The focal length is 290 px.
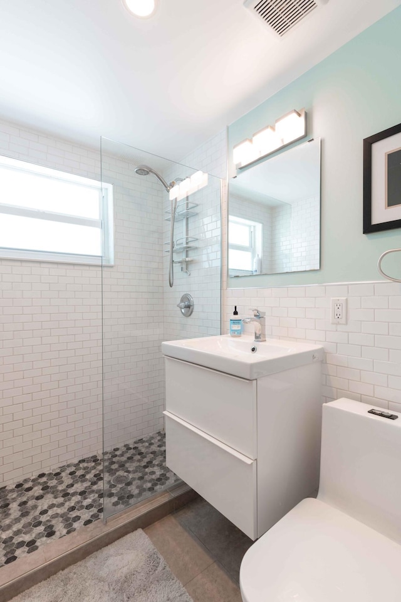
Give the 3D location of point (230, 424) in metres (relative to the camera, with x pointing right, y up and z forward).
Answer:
(0.13, -0.54, 1.28)

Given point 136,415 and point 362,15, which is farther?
point 136,415

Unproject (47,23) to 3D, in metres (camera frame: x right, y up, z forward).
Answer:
(-0.71, 1.28, 1.35)

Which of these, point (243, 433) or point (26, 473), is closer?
point (243, 433)

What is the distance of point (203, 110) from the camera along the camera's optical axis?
1.96 metres

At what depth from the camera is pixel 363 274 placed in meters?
1.36

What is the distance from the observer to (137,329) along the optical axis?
188 cm

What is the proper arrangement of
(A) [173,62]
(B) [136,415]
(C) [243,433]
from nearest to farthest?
(C) [243,433] < (A) [173,62] < (B) [136,415]

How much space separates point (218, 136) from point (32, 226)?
62.3 inches

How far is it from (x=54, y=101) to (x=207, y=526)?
275cm

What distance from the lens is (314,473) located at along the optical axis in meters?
1.48

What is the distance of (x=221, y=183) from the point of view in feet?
7.13

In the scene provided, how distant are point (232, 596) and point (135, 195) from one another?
2104 millimetres

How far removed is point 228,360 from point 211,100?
1.65 metres

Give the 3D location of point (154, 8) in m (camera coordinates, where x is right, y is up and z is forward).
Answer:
(-0.20, 1.27, 1.26)

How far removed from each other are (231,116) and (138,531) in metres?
2.64

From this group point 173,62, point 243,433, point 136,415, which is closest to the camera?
point 243,433

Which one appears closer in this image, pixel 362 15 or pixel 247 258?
pixel 362 15

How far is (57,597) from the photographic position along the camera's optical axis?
50.1 inches

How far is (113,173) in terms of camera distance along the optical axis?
1733 mm

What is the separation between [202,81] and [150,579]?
2.60m

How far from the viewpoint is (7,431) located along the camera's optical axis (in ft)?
6.78

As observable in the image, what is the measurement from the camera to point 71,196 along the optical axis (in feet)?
7.96
